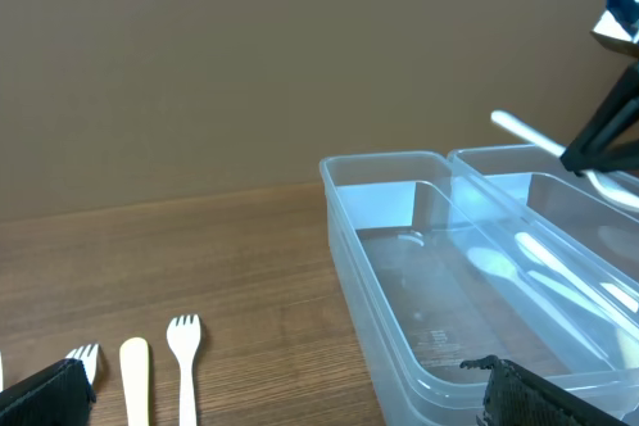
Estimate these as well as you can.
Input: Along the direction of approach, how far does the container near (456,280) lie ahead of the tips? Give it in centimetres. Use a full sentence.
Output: Only counting the approach direction, the container near (456,280) is forward of the fingertip plane by 27.7 cm.
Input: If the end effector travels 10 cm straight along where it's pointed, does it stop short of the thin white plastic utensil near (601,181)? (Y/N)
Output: Y
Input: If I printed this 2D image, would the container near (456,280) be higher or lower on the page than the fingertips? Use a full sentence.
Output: The container near (456,280) is higher in the 2D image.
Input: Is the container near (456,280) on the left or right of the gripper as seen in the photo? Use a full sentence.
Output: The lateral correction needed for the container near (456,280) is to the right.
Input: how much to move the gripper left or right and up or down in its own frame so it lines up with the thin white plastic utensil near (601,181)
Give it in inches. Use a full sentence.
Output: To line the gripper up with the thin white plastic utensil near (601,181) in its own frame, it should move 10.0 in right and 1.5 in down.
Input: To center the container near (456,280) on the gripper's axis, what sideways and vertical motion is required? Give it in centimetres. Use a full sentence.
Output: In the gripper frame, pointing the fingers straight at the container near (456,280) calls for a shift of 16.5 cm right and 15.1 cm down.
